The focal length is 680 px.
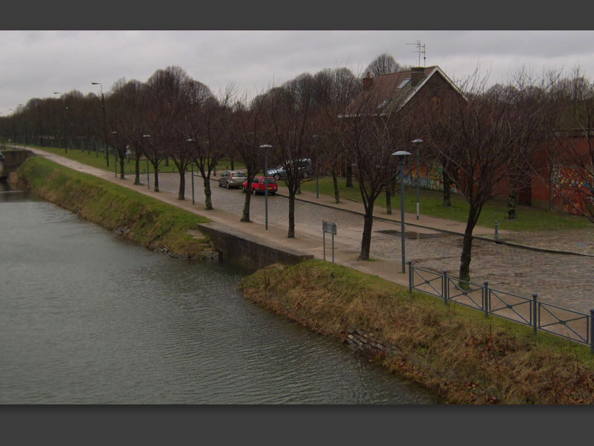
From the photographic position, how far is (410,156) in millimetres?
26643

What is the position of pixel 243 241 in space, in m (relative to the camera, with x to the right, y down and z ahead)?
(-2.08, 0.72, 26.70)

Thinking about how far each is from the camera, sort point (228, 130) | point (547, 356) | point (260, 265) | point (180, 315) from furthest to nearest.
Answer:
point (228, 130), point (260, 265), point (180, 315), point (547, 356)

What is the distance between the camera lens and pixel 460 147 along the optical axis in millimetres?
19652

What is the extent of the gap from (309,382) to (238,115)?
2365 cm

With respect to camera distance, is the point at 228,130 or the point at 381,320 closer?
the point at 381,320

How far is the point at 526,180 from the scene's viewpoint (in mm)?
21155

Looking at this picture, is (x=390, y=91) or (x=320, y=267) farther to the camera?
(x=390, y=91)

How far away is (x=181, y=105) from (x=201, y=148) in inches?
548

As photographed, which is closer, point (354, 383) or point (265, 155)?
point (354, 383)

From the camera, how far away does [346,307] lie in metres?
18.4

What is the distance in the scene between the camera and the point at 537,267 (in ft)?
71.7

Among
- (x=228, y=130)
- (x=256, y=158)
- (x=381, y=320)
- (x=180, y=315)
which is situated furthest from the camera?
(x=228, y=130)

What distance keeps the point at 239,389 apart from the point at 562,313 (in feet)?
24.4

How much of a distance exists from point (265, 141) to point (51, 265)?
11.0m

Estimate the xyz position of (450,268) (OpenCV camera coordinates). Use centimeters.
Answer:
(488, 143, 2180)

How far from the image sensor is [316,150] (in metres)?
33.0

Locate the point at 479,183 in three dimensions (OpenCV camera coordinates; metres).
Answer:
(4.76, -1.03, 17.91)

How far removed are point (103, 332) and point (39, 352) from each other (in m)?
2.08

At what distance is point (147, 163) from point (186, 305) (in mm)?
31000

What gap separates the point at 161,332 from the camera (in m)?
18.8

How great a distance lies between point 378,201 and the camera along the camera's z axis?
41155 millimetres

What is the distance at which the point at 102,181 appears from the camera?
51438 millimetres
